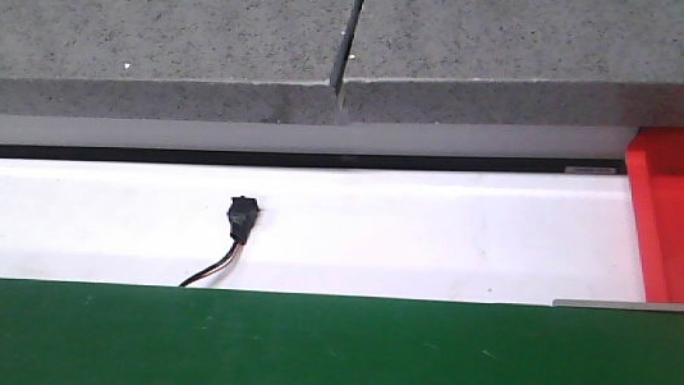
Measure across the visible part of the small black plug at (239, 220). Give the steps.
Physical span ≈ 3.5 cm
Opposite edges: (233, 238), (248, 199)
Span in the image = √((248 − 233)² + (238 − 199)²) = 42 px
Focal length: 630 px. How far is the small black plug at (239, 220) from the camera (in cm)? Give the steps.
Distance = focal length × physical span ÷ span in the image = 630 × 3.5 ÷ 42 = 52.5 cm
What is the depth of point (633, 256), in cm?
45.3
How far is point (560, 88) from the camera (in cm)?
43.4
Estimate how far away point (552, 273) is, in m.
0.452
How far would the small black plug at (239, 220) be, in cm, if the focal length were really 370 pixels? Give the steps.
Distance = focal length × physical span ÷ span in the image = 370 × 3.5 ÷ 42 = 30.8 cm
